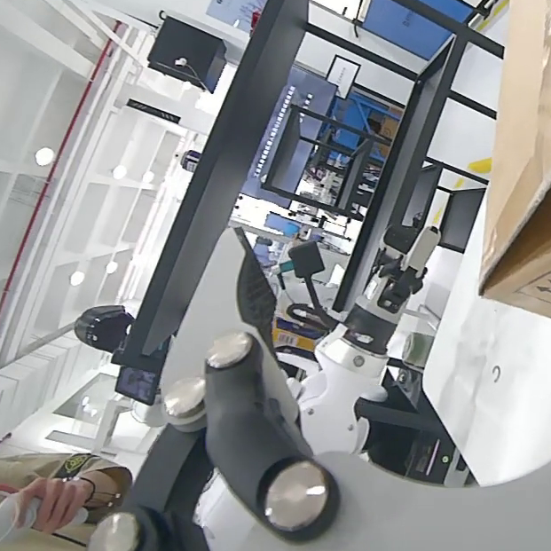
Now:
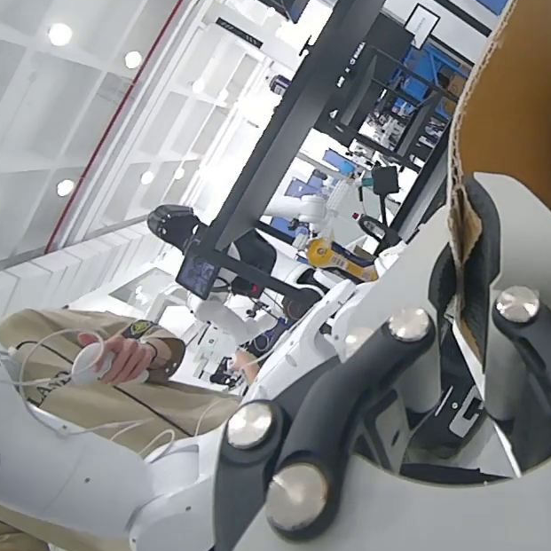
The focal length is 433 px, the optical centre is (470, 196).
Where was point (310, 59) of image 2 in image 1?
[219, 126]
